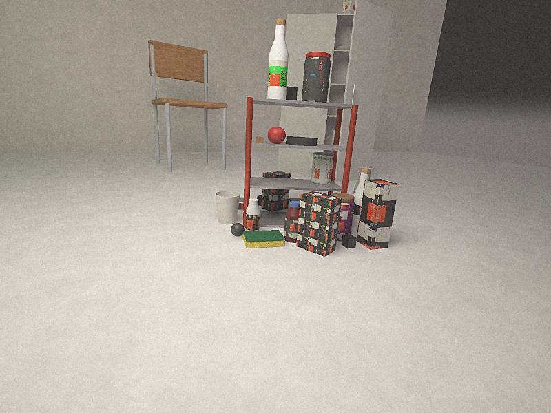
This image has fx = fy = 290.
Could you check which is nearer to the camera, the box located at <275, 196> or the spot at <281, 226>?
the spot at <281, 226>
Estimate how far from the lens the bottle located at <292, 222> is.
about 0.869 metres
Which is closer to the camera if you compare the spot at <338, 161> and the jar located at <316, 77>?
the jar located at <316, 77>
Of the spot at <200, 409> and the spot at <382, 244>, which is a longer way from the camera?
the spot at <382, 244>
distance from camera to the spot at <352, 182>?
about 1.923 metres
